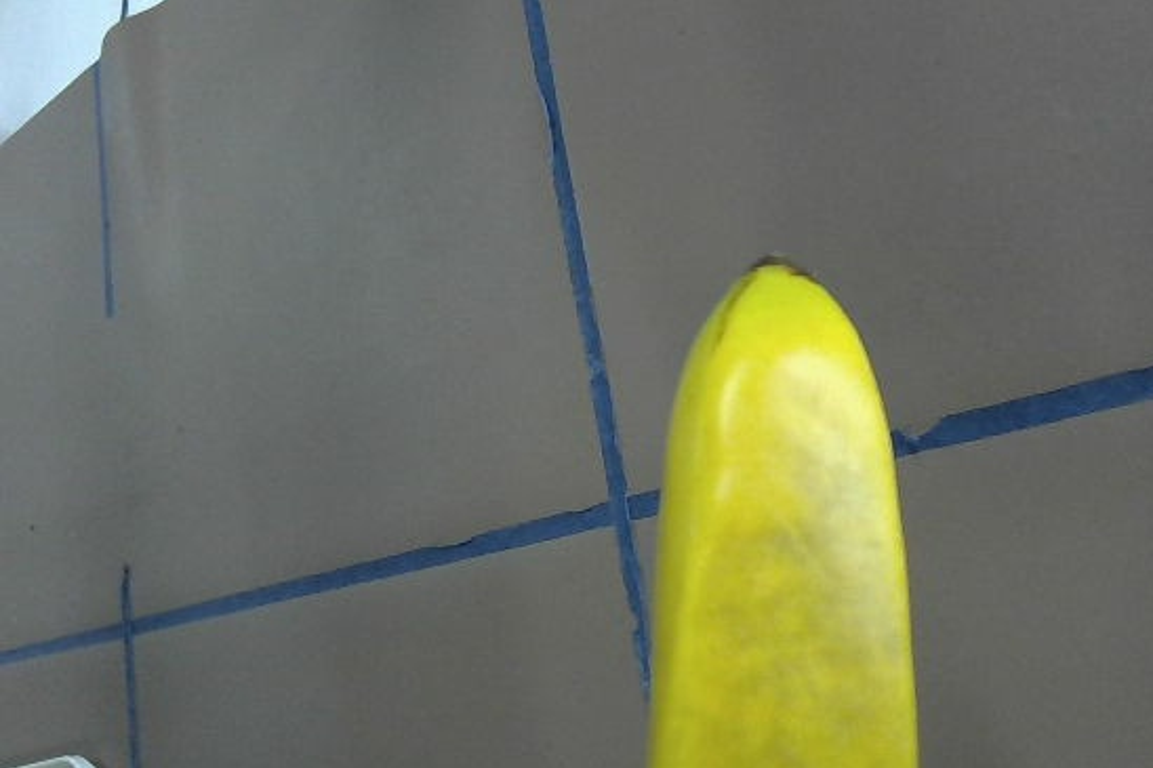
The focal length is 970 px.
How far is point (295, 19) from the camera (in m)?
0.561
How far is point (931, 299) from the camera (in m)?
0.334
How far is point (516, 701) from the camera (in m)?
0.422
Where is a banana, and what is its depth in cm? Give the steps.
Position in the image: (783, 705)
Opposite edges: (659, 564), (903, 564)
Size in pixels = 903 - 659 = 244 px
Actual size: about 3.5 cm
Distance from the camera = focal length * actual size / size in pixels = 970 * 3.5 / 244 = 13.9 cm
